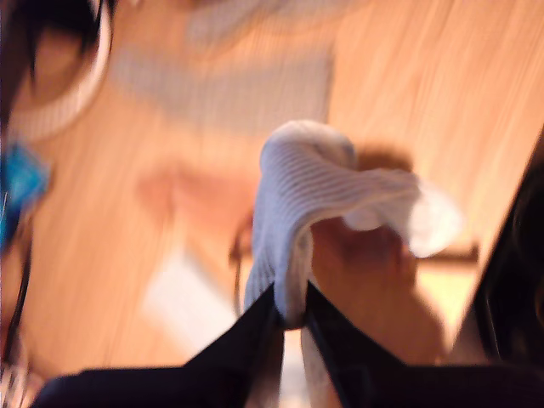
Q: Checking: how far is point column 89, row 97 from my camera right now (mm)?
A: approximately 427 mm
Q: Quick sanity check: point column 354, row 71 more than 200 mm out from the camera?
A: yes
Q: Where along the depth axis is point column 219, row 42, counting from the camera (mm)?
A: approximately 380 mm
Q: point column 149, row 113 vs point column 395, row 47, which is further away
A: point column 149, row 113
Q: 730 mm: is point column 162, row 219 farther than that from the camera?
A: no
Q: What is the distance between the camera and point column 82, row 136 (mm)?
A: approximately 429 mm
